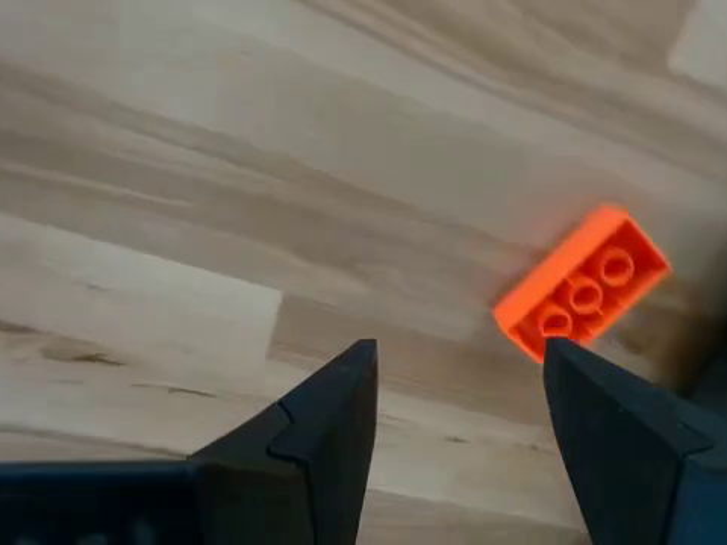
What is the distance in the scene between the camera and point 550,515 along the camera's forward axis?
0.25 m

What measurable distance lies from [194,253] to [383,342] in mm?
85

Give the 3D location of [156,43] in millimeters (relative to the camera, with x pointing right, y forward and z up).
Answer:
(-71, 177, 79)

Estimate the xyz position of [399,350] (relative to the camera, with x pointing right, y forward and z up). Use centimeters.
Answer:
(1.6, 21.5, -3.4)

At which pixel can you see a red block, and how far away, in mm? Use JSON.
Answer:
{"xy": [582, 285], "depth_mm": 181}

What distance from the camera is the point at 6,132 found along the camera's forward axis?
0.19m

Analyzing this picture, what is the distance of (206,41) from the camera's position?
6.96 inches

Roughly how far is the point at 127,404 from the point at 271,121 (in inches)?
5.38

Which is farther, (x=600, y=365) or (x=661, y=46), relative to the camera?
(x=661, y=46)

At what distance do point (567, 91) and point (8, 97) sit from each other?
0.658ft

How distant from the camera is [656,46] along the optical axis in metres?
0.17

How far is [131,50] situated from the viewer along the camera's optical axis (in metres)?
0.18

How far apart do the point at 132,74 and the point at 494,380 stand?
18.8 cm

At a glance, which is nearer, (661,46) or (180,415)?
(661,46)

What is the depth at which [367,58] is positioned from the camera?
178 mm

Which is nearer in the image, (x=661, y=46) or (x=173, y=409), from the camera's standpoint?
(x=661, y=46)

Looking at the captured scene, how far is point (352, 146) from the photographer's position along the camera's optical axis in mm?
187

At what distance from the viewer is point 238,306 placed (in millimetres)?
208
